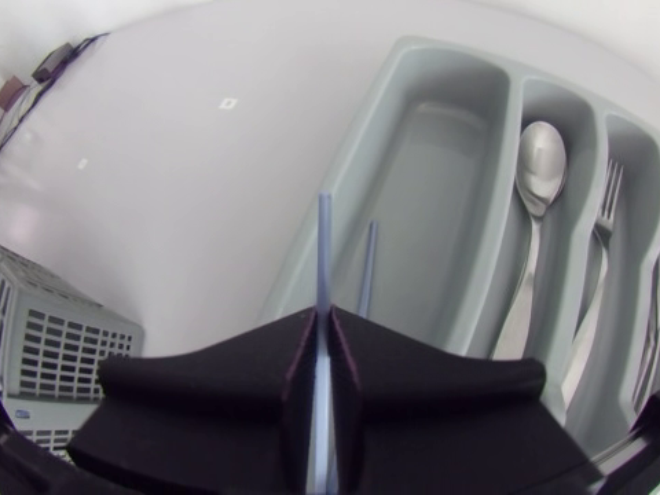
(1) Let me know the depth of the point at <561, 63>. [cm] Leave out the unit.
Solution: 22.4
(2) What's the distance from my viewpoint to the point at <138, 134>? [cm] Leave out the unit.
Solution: 29.8
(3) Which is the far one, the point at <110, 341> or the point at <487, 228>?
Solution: point at <110, 341>
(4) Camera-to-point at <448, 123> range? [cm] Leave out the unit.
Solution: 21.3
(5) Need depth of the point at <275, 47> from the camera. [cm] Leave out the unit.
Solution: 30.1
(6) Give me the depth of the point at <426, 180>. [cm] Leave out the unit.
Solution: 20.3
